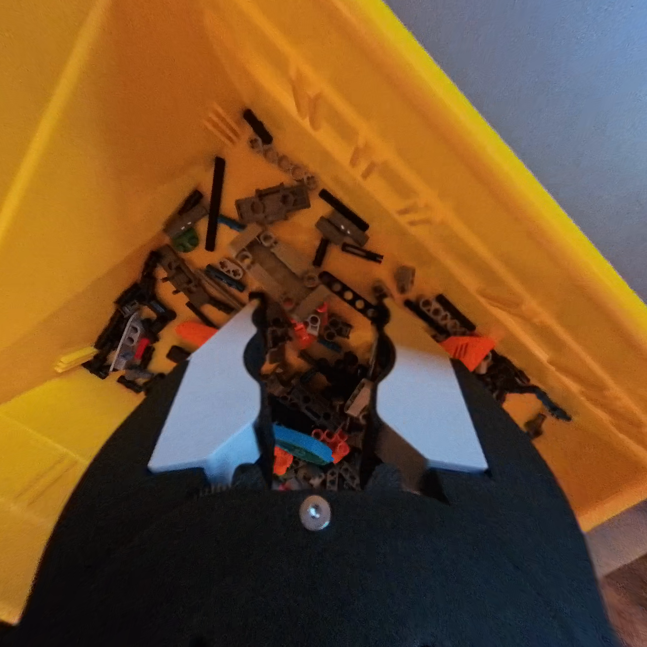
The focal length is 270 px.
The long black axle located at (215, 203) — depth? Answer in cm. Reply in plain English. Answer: Looking through the camera, the long black axle located at (215, 203) is about 13.9 centimeters away.
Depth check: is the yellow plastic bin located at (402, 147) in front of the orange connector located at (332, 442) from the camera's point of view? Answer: Yes
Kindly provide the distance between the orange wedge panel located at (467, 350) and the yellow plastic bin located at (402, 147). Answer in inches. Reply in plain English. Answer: The distance from the orange wedge panel located at (467, 350) to the yellow plastic bin located at (402, 147) is 4.7 inches.
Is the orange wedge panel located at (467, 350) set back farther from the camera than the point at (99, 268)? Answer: Yes
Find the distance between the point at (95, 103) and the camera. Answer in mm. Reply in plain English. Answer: Relative to the camera, the point at (95, 103) sits at a depth of 71 millimeters.
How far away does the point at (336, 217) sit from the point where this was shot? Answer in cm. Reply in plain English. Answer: The depth of the point at (336, 217) is 14.0 centimeters.
